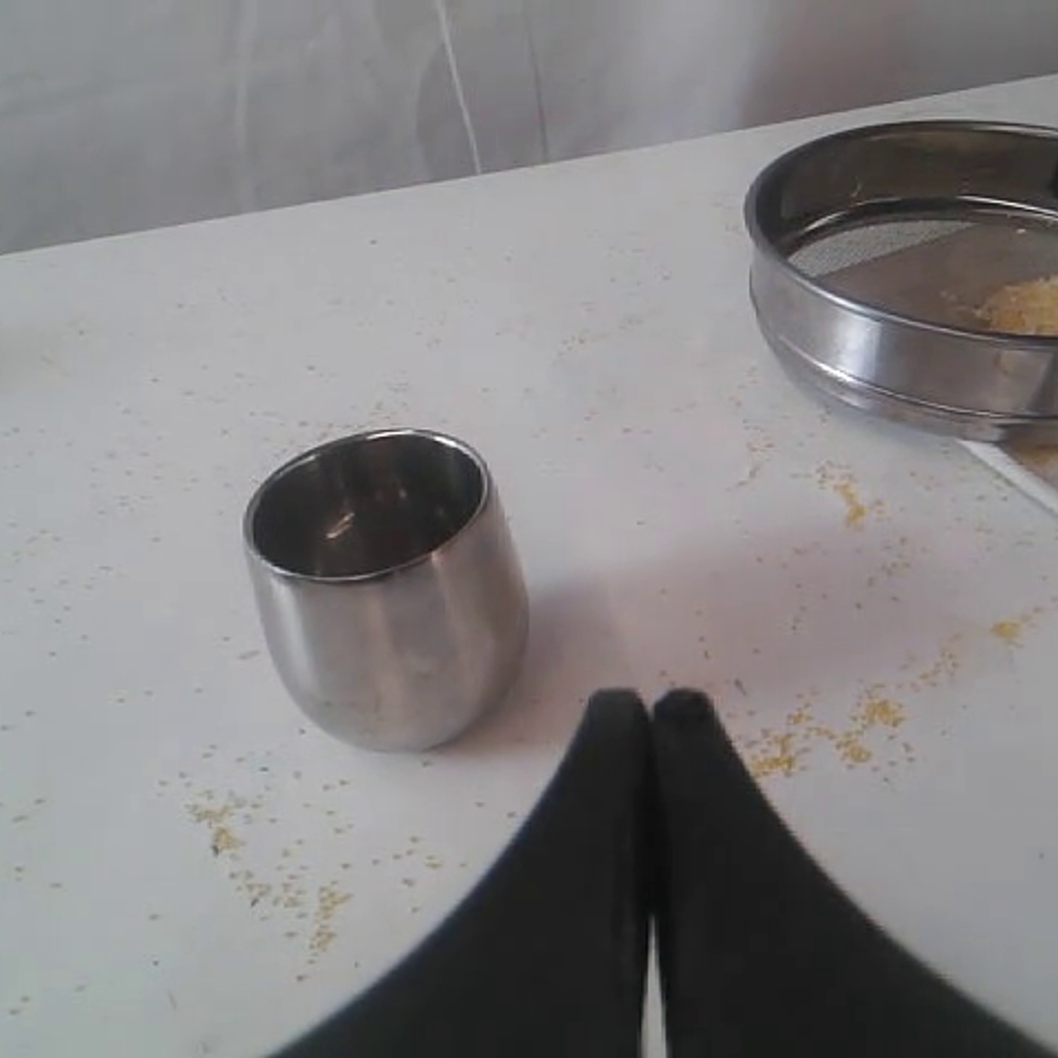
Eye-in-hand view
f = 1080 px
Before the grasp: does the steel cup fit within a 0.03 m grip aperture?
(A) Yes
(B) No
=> (B)
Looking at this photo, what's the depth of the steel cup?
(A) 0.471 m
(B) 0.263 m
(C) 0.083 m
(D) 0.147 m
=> (B)
